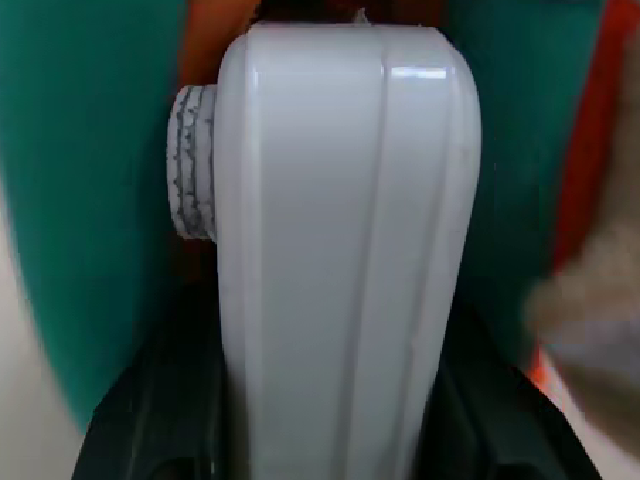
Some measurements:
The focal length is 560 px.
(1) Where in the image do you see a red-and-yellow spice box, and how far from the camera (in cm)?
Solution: no red-and-yellow spice box in this image
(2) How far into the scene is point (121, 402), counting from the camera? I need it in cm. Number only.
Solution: 5.9
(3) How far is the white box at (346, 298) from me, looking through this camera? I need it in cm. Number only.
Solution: 6.0
